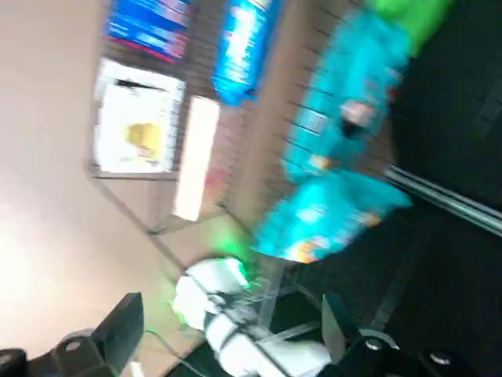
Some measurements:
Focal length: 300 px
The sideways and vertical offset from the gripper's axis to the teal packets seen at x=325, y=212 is 59 mm right and 33 mm up.
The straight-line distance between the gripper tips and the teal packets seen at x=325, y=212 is 89 mm.
